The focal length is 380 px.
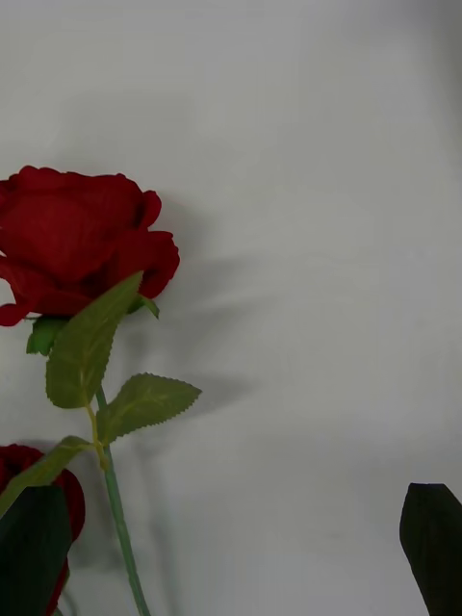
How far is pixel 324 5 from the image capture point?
0.581 feet

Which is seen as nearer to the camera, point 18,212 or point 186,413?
point 18,212

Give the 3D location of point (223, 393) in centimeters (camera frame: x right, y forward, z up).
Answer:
(-0.1, 21.1, -4.7)

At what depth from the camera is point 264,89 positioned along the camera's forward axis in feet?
0.609

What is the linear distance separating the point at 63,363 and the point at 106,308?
29 millimetres

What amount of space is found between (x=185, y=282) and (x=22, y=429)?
5.40 inches

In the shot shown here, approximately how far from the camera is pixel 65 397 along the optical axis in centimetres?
15.9

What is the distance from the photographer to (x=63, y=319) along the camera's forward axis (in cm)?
16.4

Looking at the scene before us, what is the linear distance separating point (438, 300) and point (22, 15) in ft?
0.850

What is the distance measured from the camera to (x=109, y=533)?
233 millimetres

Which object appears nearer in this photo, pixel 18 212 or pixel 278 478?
pixel 18 212

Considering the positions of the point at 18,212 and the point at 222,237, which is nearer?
the point at 18,212

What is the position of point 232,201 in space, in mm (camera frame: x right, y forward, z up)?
(3, 195, 56)

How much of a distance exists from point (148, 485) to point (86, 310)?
0.446 ft

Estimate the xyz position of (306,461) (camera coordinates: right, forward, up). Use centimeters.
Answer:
(4.5, 21.2, -8.6)

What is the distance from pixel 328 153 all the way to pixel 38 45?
0.161 metres

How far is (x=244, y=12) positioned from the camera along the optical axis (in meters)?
0.181

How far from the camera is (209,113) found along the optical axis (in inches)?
7.49

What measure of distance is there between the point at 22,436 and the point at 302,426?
0.554ft

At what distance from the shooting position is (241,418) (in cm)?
21.2

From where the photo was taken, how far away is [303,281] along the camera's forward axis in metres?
0.198
